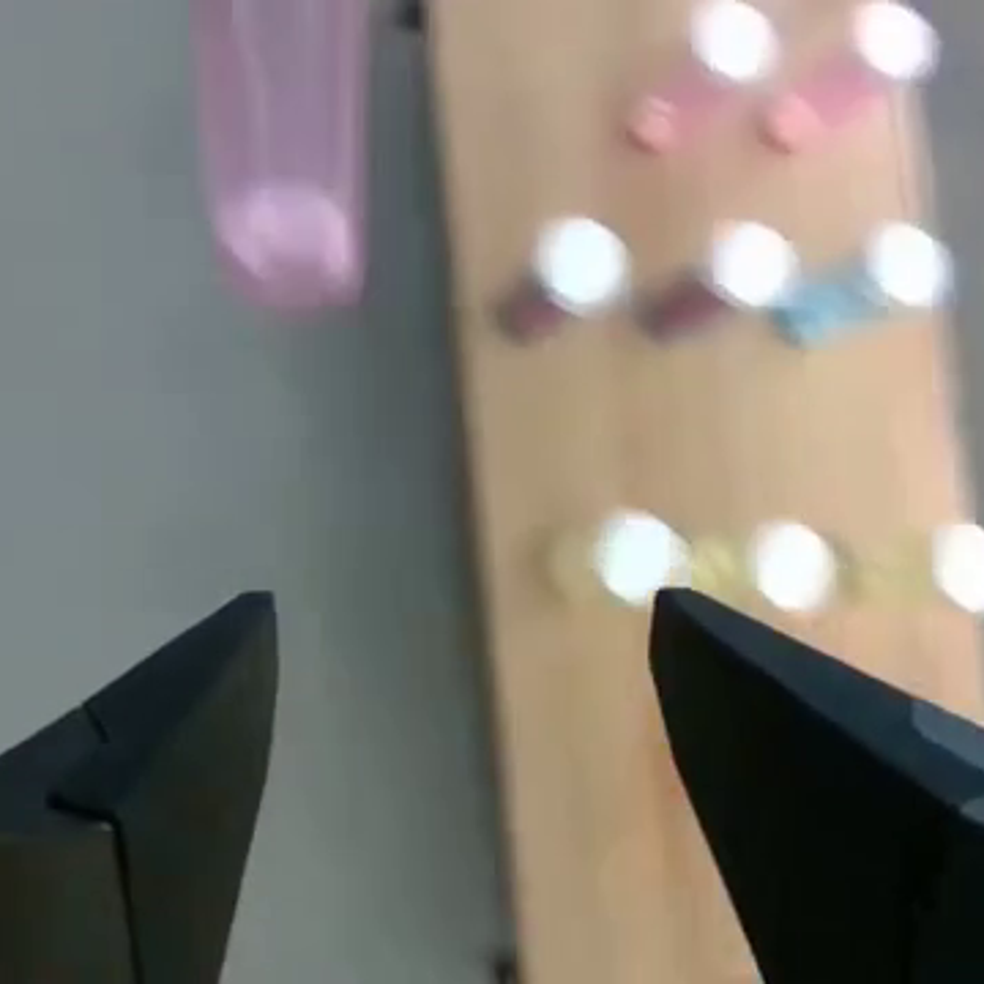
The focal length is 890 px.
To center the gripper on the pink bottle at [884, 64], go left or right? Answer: Should be right.
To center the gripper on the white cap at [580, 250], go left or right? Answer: Should be right.
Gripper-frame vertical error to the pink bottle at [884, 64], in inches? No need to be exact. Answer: It's 3 in up in the gripper's frame.
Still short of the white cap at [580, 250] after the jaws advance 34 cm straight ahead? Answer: no
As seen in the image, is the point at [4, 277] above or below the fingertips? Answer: In the image, the point at [4, 277] is above the fingertips.
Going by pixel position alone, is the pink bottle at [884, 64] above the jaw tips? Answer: Yes.
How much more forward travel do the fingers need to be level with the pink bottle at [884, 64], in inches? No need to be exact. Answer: 9 in ahead.
